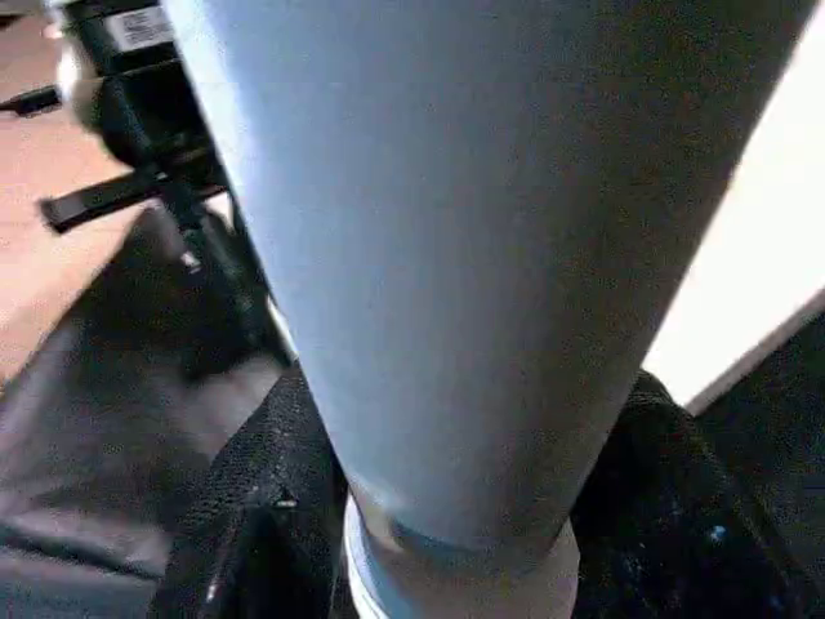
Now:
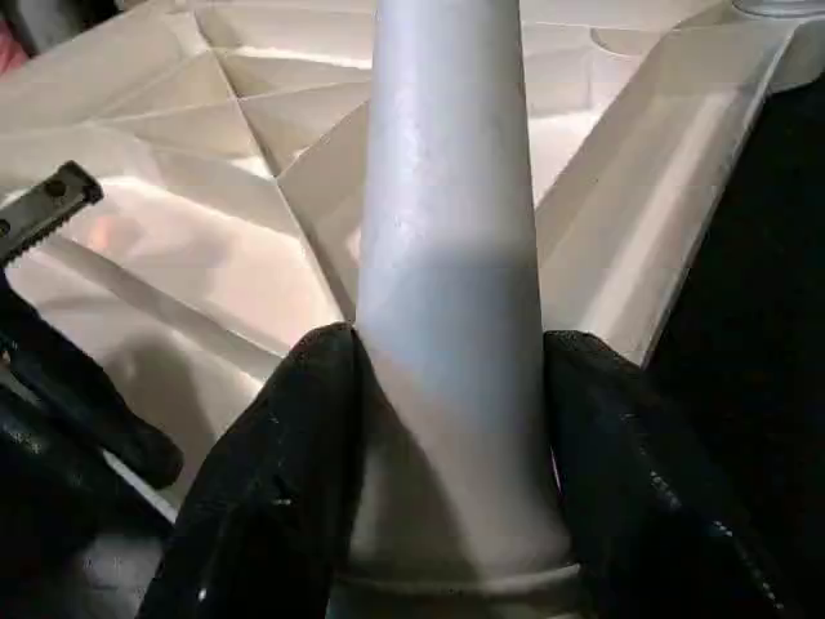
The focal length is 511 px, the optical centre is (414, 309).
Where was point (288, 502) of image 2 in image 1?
on the gripper
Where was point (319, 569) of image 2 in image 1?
on the gripper
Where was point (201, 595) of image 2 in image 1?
on the gripper
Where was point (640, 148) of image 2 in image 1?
out of view
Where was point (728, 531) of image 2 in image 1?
on the gripper
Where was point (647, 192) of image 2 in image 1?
out of view
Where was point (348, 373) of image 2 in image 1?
on the gripper
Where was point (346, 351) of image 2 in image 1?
on the gripper
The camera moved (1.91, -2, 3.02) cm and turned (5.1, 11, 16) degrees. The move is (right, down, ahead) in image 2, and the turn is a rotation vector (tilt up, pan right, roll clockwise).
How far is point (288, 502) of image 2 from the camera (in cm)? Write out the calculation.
Same point in image 1: it moves with the camera, so can't triangulate
Depth by eye ≈ 6.4 cm
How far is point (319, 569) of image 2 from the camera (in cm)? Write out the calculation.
Same point in image 1: it moves with the camera, so can't triangulate
Depth by eye ≈ 7.3 cm
